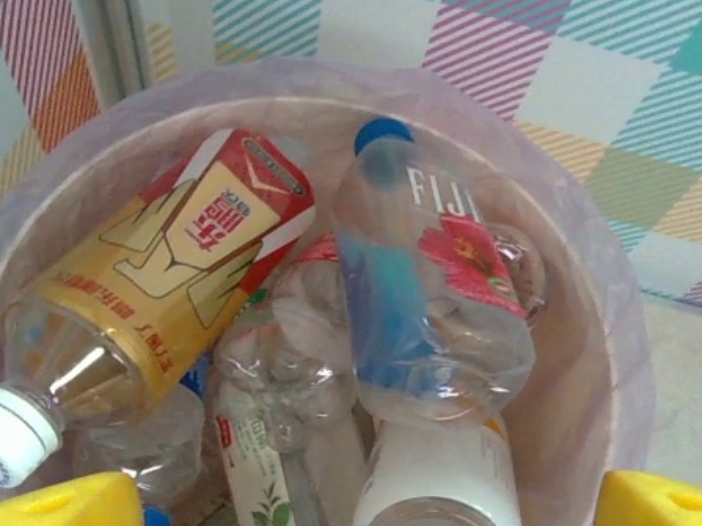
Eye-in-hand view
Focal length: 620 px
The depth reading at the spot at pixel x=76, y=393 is 8.3 inches.
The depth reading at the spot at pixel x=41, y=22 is 17.3 inches.
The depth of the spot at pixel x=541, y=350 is 11.6 inches.
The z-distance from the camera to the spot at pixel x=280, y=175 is 11.5 inches.
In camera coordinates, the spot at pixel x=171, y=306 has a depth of 9.2 inches.
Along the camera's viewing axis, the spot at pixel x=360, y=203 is 10.1 inches out.
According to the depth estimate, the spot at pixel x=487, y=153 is 12.2 inches from the camera.
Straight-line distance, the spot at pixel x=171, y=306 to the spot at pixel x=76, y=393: 1.8 inches.
